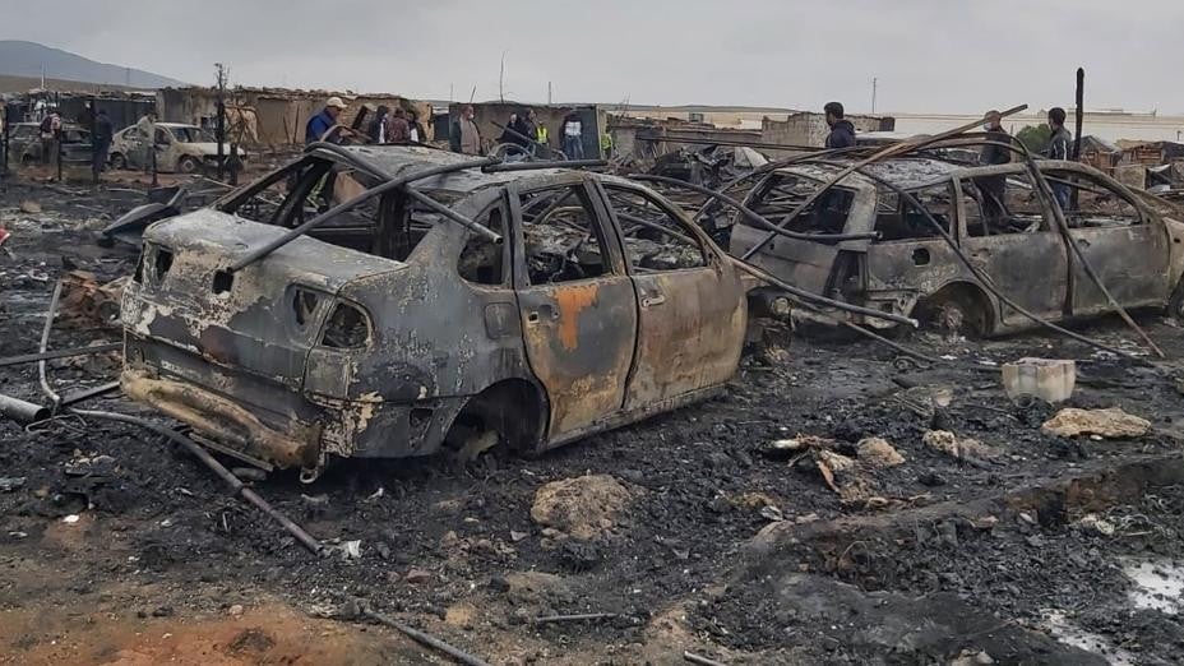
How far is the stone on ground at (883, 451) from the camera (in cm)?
540.6
